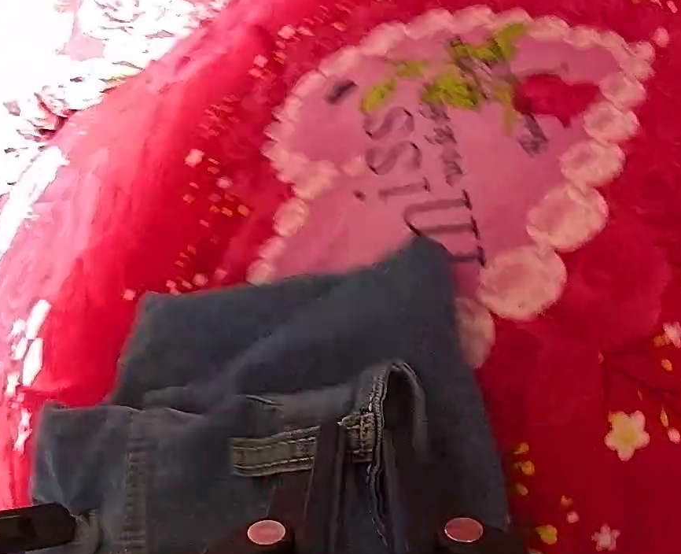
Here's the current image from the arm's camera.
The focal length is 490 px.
Is point x=664, y=330 more distant from the camera than 0.23 m? Return a boolean.
Answer:
False
Any idea how far point x=412, y=395 is from point x=32, y=12? Report lengths in meters. Number only.
Answer:
0.695
Say the depth of point x=505, y=187. Report lengths in meters. Number only.
Answer:
0.183
distance camera point x=412, y=395
Report lengths in meters. Number only.
Answer:
0.138
From this vantage point, how far off is point x=377, y=302? Report lengths in meters. Number only.
Answer:
0.168
